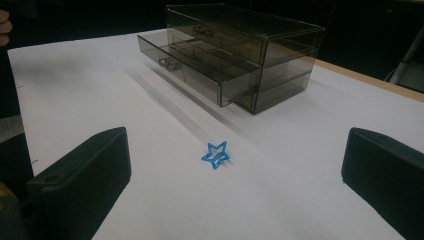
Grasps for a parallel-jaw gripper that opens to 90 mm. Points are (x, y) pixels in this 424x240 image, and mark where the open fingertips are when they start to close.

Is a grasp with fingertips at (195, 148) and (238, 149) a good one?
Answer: Yes

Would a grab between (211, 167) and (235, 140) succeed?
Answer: Yes

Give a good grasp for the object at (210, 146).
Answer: [[207, 161], [232, 144]]

